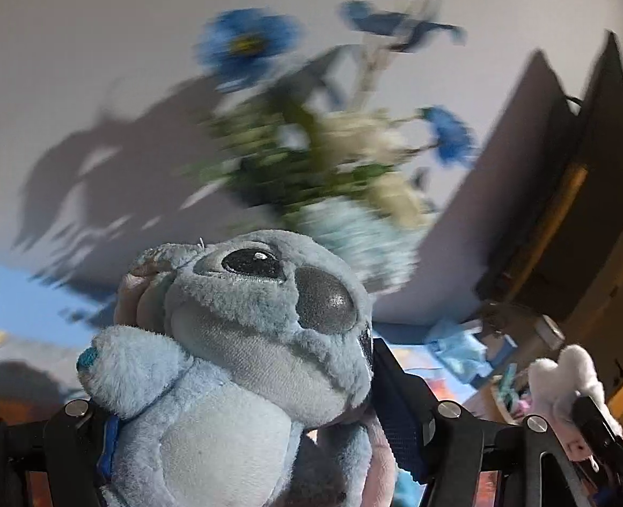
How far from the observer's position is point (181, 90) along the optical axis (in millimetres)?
239

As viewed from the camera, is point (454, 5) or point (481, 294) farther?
point (481, 294)

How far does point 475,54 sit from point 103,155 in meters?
0.429

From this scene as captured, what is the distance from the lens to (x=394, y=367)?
0.095 metres

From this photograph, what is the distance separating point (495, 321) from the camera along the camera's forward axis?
0.713m

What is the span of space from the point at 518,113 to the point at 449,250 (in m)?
0.262

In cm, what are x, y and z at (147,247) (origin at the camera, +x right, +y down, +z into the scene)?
(-17.4, -0.6, 32.1)

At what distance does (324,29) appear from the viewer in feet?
0.807

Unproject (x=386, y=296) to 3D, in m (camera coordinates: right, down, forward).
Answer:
(0.128, 0.071, 0.545)

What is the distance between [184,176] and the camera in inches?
11.45

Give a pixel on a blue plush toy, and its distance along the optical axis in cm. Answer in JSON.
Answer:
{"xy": [233, 380], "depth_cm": 7.9}

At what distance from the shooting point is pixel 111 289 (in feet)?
1.074

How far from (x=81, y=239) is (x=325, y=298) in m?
0.306

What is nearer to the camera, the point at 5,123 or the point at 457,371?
the point at 5,123

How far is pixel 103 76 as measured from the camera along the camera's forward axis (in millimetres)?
201

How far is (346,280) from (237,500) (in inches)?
2.78

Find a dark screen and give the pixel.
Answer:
(593, 179)

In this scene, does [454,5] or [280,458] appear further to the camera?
[454,5]

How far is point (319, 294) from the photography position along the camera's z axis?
92 millimetres
